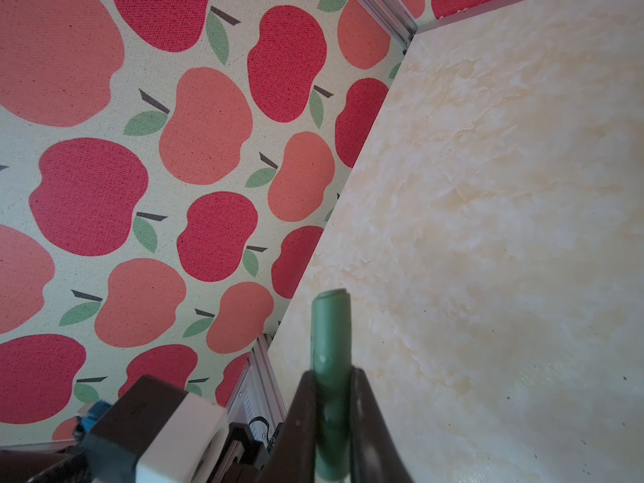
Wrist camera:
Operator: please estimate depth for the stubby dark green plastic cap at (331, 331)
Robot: about 9.4 centimeters
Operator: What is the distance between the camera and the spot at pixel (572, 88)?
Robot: about 26.7 centimeters
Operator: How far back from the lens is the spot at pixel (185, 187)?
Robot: about 49.8 centimeters
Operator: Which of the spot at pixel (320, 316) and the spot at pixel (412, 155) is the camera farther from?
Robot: the spot at pixel (412, 155)
